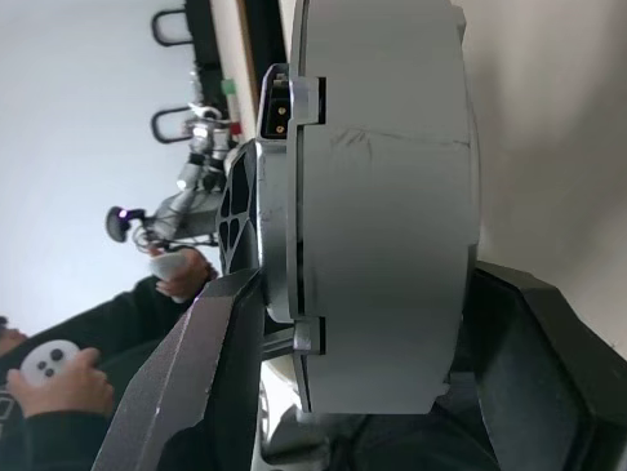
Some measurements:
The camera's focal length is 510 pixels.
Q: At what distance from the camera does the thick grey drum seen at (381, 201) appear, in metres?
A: 0.082 m
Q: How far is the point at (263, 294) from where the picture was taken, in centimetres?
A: 9.6 cm
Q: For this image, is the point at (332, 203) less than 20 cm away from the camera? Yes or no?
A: Yes
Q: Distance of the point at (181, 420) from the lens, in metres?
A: 0.062 m
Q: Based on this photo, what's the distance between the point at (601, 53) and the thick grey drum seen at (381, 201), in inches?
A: 3.9 in
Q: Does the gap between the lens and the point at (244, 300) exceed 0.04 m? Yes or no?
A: Yes
